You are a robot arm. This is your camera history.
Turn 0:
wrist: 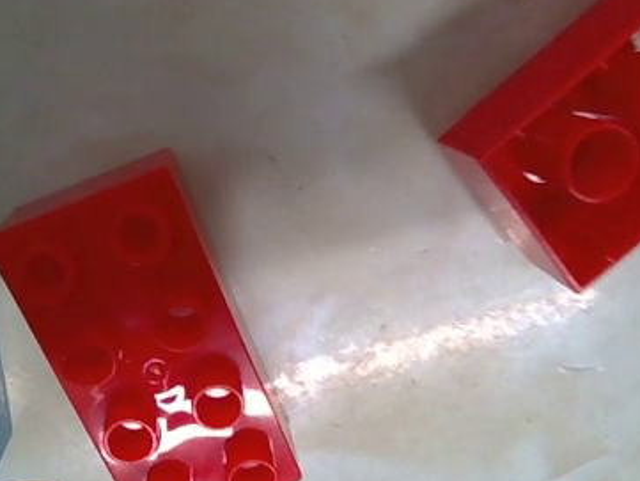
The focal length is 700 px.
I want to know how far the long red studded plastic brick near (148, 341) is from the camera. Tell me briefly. About 5 inches from the camera.
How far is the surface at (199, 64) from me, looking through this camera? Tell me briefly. 5 inches or so.
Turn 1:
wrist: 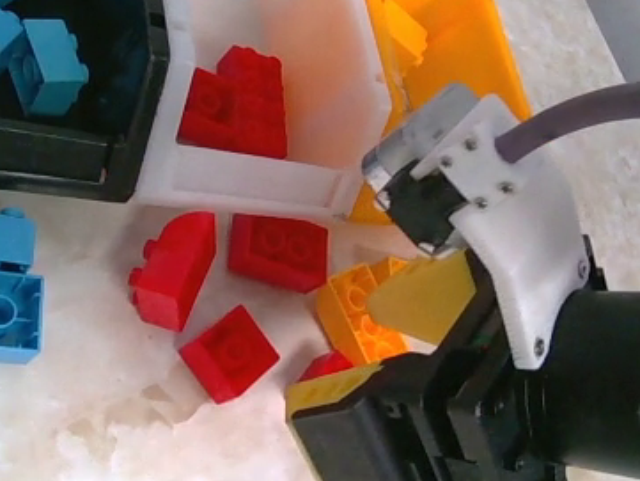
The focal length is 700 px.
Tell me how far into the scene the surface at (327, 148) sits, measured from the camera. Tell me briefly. Around 15 inches.
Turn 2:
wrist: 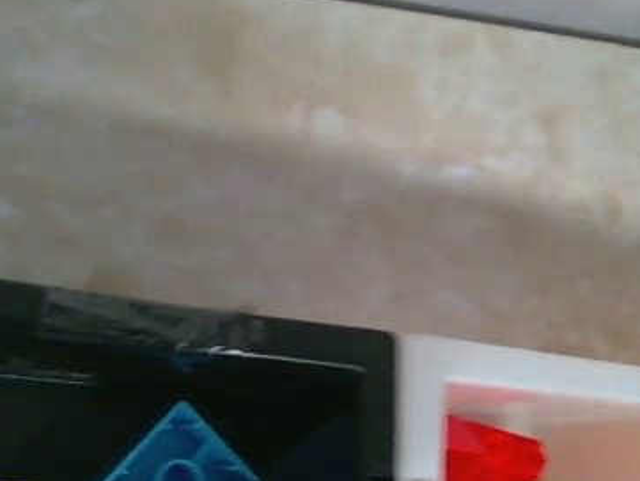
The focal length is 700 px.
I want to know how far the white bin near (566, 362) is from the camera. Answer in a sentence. I'd estimate 7 inches.
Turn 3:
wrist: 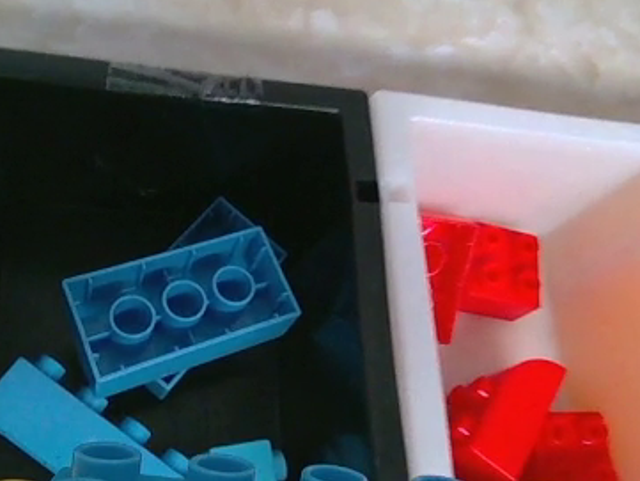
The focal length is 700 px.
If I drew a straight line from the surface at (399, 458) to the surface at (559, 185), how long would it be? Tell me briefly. About 5 inches.
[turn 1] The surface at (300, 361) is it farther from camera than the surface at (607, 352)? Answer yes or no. Yes.
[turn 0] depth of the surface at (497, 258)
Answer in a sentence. That's 6 inches.
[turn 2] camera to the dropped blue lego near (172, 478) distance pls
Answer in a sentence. It's 7 inches away.
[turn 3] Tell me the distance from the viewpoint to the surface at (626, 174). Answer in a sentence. Its depth is about 10 inches.
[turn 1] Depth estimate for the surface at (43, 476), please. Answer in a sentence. I'd estimate 10 inches.
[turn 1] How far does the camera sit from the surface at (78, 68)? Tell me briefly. Looks like 12 inches.
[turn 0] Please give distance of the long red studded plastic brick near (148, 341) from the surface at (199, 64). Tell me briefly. Around 2 inches.
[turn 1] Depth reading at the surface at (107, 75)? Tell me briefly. Looks like 12 inches.
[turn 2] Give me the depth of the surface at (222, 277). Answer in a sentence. I'd say 9 inches.
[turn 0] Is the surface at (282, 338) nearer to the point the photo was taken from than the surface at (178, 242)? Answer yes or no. No.
